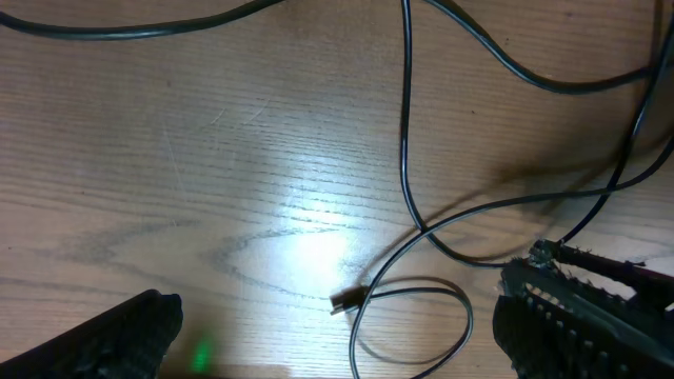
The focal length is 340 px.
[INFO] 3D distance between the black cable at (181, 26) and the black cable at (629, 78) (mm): 283
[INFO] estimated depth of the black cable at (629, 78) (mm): 223
